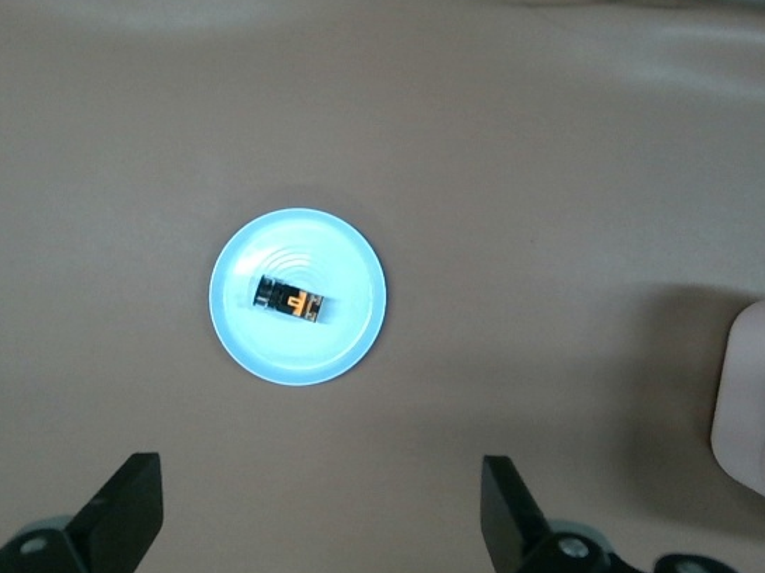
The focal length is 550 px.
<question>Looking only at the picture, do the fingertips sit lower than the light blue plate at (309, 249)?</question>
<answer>yes</answer>
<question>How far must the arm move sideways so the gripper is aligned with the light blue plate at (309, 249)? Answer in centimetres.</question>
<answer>4.0 left</answer>
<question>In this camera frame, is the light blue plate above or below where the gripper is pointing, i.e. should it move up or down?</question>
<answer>up</answer>
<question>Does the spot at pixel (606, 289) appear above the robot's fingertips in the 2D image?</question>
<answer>yes</answer>
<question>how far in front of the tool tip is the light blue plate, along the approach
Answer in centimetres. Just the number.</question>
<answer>42.8</answer>
